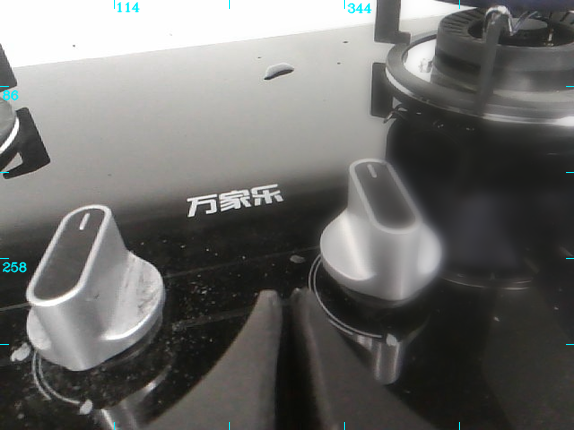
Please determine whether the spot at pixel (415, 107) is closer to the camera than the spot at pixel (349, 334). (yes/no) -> No.
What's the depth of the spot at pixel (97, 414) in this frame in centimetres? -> 13.7 centimeters.
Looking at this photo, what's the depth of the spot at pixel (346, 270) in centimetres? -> 15.3 centimeters.
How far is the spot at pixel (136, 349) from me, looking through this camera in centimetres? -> 14.5 centimeters.
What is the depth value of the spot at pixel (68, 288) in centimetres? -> 12.5 centimeters.
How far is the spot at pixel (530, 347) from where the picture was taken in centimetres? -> 14.6 centimeters.
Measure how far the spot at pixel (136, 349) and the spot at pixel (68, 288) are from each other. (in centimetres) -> 3.4 centimeters.
